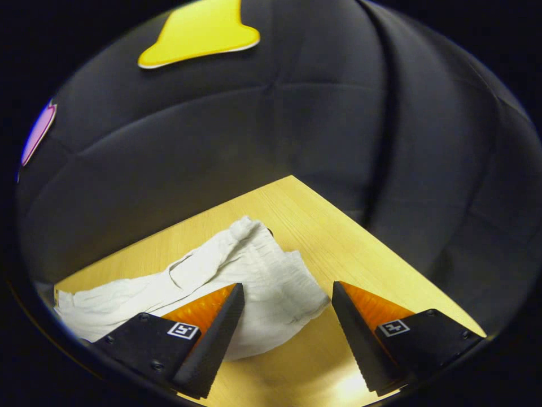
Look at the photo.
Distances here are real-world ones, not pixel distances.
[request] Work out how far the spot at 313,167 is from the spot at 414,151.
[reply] approximately 22.0 cm
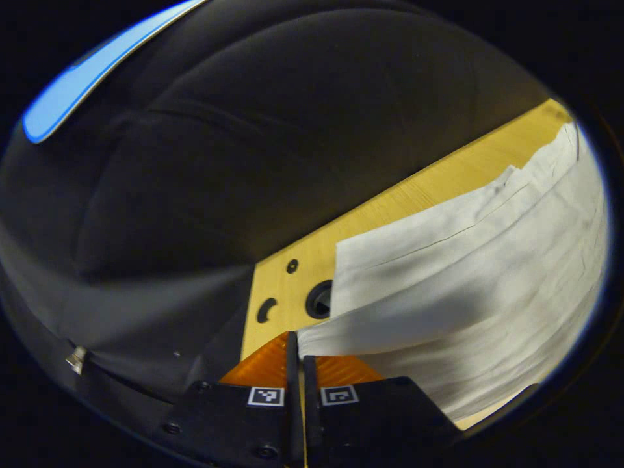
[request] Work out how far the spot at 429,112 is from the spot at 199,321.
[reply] approximately 51.3 cm
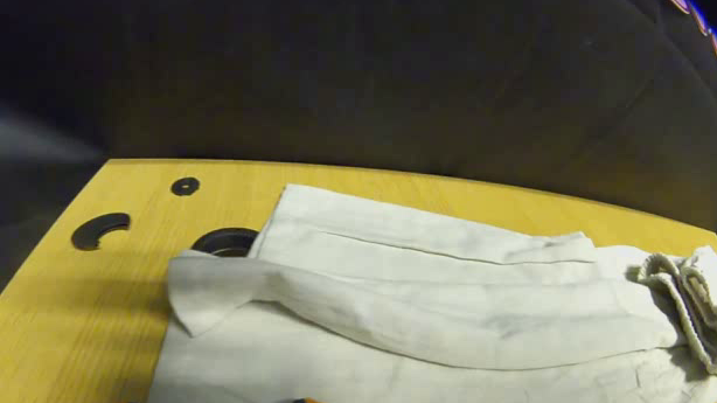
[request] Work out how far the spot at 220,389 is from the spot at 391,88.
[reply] approximately 24.0 cm
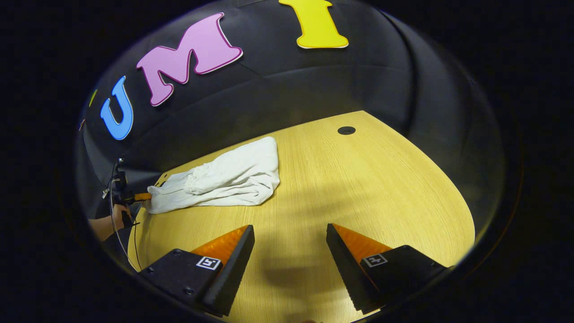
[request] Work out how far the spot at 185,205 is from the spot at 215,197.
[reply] approximately 12.6 cm
